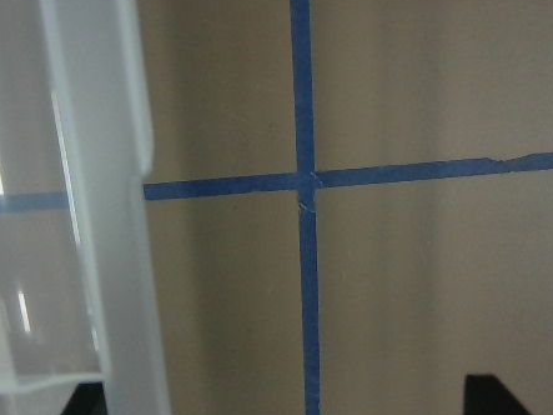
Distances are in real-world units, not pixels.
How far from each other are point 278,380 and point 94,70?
0.215 m

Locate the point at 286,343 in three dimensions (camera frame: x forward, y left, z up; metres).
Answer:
(0.358, -0.006, -0.082)

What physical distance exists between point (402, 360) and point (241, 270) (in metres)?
0.119

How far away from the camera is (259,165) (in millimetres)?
318

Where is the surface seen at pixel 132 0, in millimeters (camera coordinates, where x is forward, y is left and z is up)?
(281, 71, 103)

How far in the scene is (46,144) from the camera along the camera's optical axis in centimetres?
30.0

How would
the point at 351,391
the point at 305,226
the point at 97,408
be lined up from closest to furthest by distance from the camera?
1. the point at 97,408
2. the point at 305,226
3. the point at 351,391

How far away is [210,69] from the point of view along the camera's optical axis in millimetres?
297

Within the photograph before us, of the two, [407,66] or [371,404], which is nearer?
[407,66]

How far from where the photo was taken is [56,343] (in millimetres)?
341

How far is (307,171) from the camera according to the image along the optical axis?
1.057 ft

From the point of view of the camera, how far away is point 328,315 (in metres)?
0.355

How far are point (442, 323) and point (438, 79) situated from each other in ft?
0.489

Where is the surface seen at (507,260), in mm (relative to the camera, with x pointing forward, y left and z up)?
(356, -137, -31)

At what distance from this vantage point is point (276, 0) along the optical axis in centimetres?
28.9

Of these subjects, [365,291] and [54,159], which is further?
[365,291]

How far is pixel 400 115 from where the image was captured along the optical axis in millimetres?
317

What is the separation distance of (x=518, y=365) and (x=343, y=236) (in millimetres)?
148

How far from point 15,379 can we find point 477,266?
11.21 inches

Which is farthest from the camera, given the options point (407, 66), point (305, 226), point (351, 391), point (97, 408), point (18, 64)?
point (351, 391)

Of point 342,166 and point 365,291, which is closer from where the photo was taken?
point 342,166

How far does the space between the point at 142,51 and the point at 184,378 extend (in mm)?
197

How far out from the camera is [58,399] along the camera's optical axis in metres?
0.354
